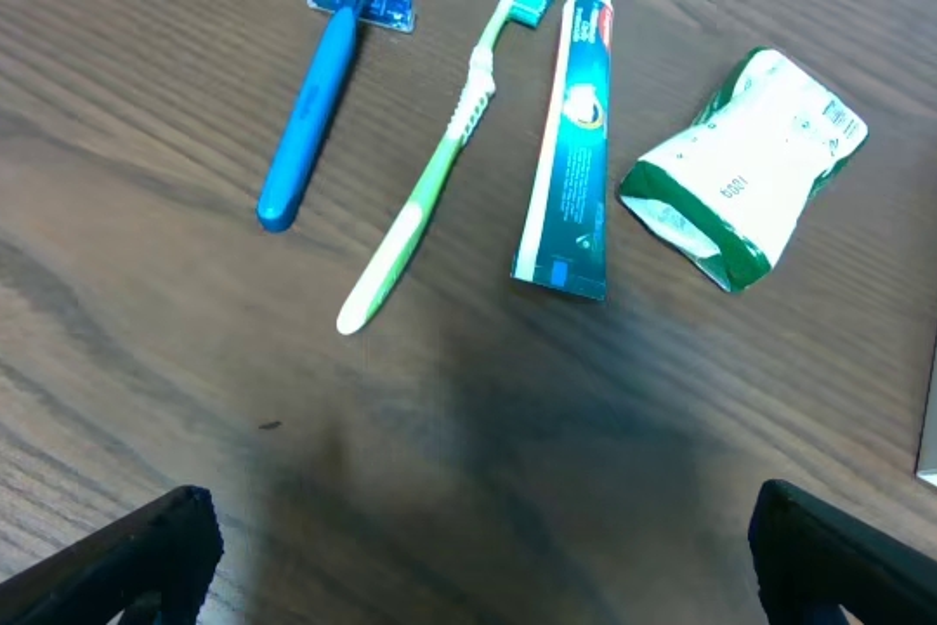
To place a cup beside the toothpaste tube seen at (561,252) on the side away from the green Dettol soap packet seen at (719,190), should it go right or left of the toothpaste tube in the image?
left
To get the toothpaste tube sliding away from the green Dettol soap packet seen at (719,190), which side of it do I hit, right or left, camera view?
right
